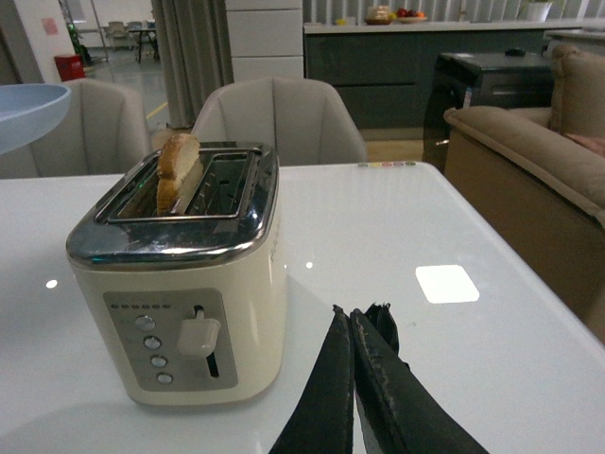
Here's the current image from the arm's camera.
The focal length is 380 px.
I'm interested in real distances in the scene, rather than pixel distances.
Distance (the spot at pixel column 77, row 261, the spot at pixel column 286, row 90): 89.2 cm.
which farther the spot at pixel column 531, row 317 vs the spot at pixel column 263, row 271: The spot at pixel column 531, row 317.
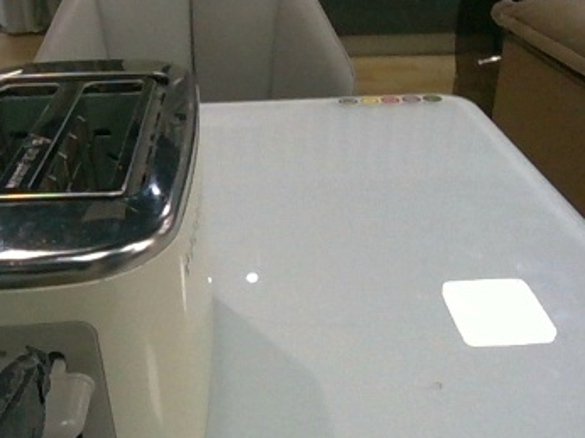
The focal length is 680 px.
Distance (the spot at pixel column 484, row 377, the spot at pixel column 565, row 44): 126.2 cm.
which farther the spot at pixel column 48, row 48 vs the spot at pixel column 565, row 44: The spot at pixel column 565, row 44.
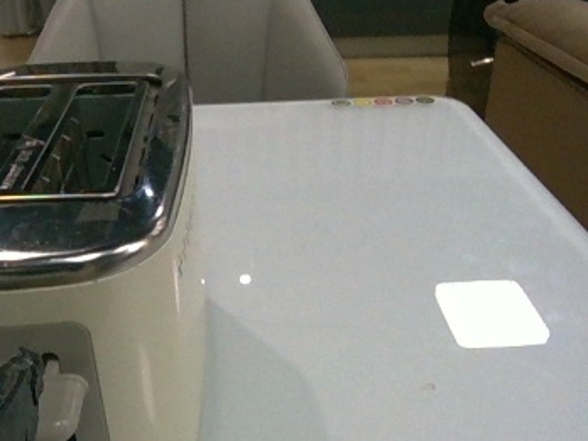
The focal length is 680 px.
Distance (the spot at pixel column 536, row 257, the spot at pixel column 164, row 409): 40.1 cm.
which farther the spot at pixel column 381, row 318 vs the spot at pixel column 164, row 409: The spot at pixel column 381, row 318.
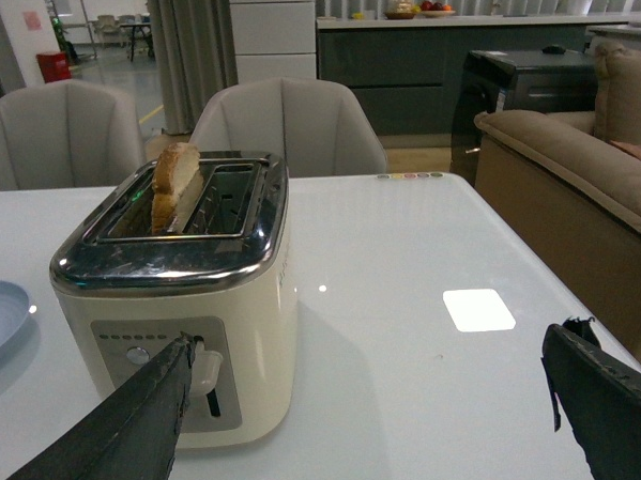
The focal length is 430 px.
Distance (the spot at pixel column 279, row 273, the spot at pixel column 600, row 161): 119.7 cm.
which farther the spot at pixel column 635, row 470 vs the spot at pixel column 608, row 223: The spot at pixel column 608, row 223.
